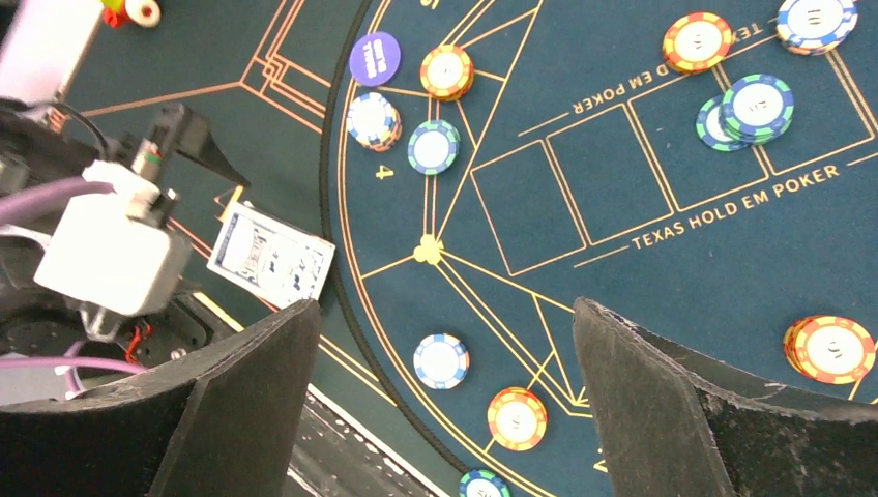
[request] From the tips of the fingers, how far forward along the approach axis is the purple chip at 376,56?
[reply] 302 millimetres.
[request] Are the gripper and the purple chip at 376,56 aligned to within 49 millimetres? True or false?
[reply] False.
